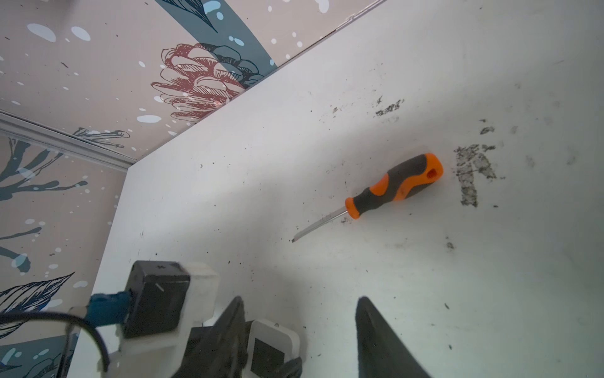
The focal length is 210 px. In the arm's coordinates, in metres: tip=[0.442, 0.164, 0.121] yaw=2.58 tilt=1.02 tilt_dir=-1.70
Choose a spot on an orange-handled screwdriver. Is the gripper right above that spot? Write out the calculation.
Orange-handled screwdriver: at (392, 186)
Where the gripper would land: (372, 296)
Error right in the image ~ 0.034 m
Error up in the image ~ 0.075 m
Image right, in the arm's axes = (cos(yaw), sin(yaw)) = (cos(2.58), sin(2.58)) = (-0.846, 0.533)
Image up, in the arm's axes = (-sin(yaw), cos(yaw)) = (-0.533, -0.846)
Move = error right * image right + error up * image up = 0.034 * (-0.846, 0.533) + 0.075 * (-0.533, -0.846) = (-0.069, -0.045) m
Goal = tip + move = (0.442, 0.164) + (-0.069, -0.045) = (0.373, 0.119) m
Distance to move = sqrt((-0.069)**2 + (-0.045)**2) = 0.082 m
Lined up (within 0.02 m)? 0.082 >= 0.02, so no
